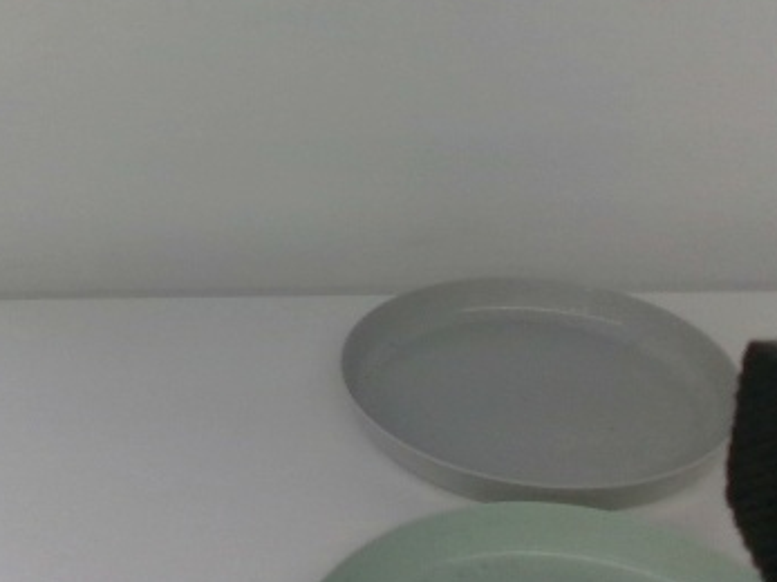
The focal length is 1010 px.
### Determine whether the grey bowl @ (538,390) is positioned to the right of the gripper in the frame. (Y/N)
Y

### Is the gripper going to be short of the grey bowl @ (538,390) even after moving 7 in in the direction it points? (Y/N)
Y

